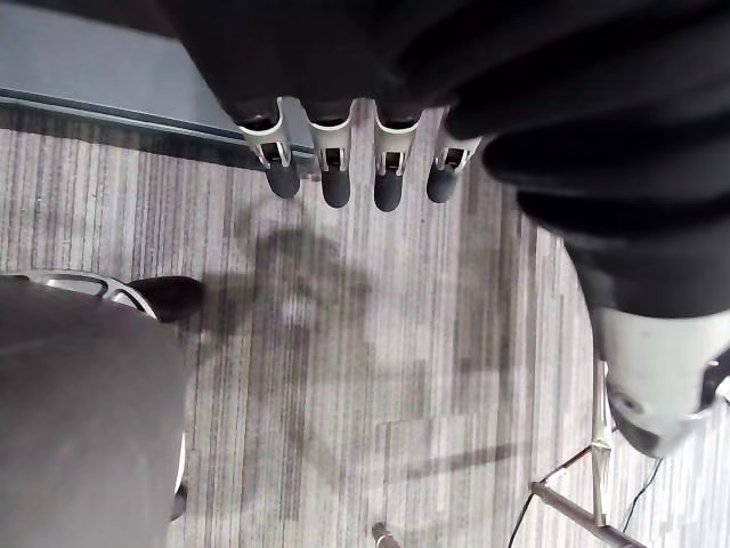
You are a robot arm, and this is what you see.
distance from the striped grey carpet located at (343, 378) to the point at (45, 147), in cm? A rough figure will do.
Roughly 56 cm.

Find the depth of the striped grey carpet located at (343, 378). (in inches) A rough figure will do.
Roughly 25 in.

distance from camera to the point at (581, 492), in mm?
Roughly 870 mm.

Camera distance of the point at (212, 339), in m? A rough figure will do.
Roughly 0.56 m.

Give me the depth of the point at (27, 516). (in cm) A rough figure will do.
Roughly 10 cm.

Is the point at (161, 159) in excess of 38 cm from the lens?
Yes.

